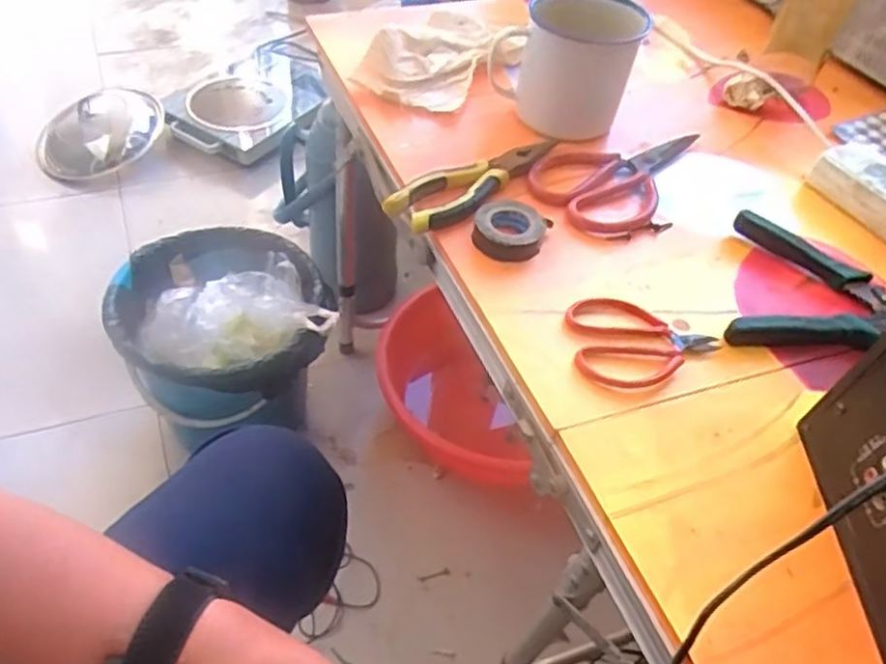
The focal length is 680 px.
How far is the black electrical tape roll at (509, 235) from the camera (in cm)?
53.6
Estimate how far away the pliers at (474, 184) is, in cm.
58.0
